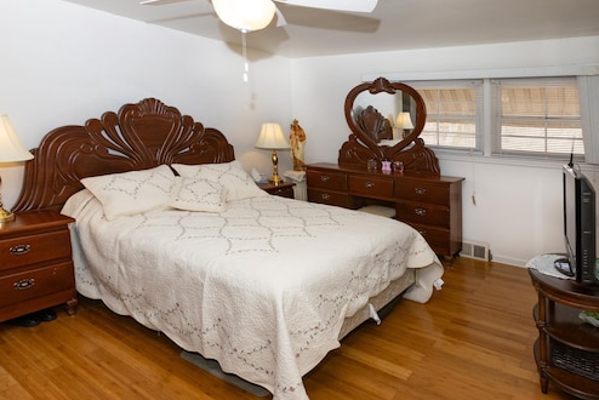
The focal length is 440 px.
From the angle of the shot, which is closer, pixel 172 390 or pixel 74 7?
pixel 172 390

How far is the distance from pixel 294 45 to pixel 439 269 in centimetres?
272

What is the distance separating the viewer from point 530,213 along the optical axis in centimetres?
391

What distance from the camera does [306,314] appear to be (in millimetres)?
2058

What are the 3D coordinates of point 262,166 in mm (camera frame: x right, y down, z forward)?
(-421, -379, 5097)

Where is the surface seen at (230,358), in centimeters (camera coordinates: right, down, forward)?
(-34, 78, 216)

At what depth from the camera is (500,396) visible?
6.92 ft

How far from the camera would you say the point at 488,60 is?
4.00 metres

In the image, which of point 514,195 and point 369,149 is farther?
point 369,149

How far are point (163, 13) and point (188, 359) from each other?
263cm

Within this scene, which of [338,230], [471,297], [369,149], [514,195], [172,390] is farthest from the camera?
[369,149]

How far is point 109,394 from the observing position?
7.24 feet

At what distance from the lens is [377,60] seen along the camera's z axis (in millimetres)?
4673

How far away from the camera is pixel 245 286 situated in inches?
82.0

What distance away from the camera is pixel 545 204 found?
12.6 feet

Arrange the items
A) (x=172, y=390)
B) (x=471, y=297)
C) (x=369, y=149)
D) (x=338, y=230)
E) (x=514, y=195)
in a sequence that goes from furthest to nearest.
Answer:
1. (x=369, y=149)
2. (x=514, y=195)
3. (x=471, y=297)
4. (x=338, y=230)
5. (x=172, y=390)

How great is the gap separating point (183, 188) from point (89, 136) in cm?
84

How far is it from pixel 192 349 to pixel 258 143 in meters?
2.72

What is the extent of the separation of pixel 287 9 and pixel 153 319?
7.64 feet

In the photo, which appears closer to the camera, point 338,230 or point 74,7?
point 338,230

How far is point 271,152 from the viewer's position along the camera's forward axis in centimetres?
520

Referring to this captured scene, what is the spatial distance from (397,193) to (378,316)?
1.63 m

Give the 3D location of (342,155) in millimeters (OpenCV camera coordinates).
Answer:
(481, -489, 4927)
